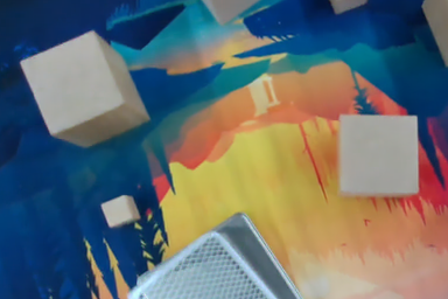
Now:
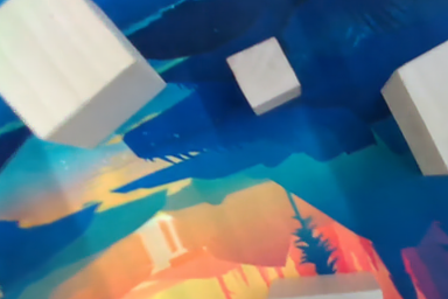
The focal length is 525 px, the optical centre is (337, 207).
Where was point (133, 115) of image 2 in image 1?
[252, 4]
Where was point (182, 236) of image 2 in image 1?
[277, 92]
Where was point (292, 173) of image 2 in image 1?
[355, 56]
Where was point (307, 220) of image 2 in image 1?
[363, 90]
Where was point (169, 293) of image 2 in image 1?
[265, 130]
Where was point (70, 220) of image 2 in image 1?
[202, 72]
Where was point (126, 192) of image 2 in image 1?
[242, 57]
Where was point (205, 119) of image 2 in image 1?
[301, 14]
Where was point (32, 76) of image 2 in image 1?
out of view
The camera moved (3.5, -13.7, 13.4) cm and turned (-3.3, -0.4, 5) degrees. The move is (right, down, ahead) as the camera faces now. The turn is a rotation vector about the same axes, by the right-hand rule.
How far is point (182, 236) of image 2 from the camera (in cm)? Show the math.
In image 1: (277, 92)
Lens distortion: small
With the camera's turn undone = (277, 92) rotated by (3.3, 0.4, -5) degrees = (269, 66)
Disparity in y = 66 - 236 = -170 px
Pixels from centre = 66 - 207 = -141 px
Depth = (focal length * move down - pixels from centre * move ahead) / disparity = (525 * (-13.7) - (-141) * 13.4) / (-170) = (-7192.5 - (-1889.4)) / (-170) = -5303.1 / (-170) = 31.2 cm
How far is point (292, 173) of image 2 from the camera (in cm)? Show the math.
In image 1: (355, 56)
Lens distortion: small
With the camera's turn undone = (355, 56) rotated by (3.3, 0.4, -5) degrees = (344, 21)
Disparity in y = 21 - 173 = -152 px
Pixels from centre = 21 - 207 = -186 px
Depth = (focal length * move down - pixels from centre * move ahead) / disparity = (525 * (-13.7) - (-186) * 13.4) / (-152) = (-7192.5 - (-2492.4)) / (-152) = -4700.1 / (-152) = 30.9 cm
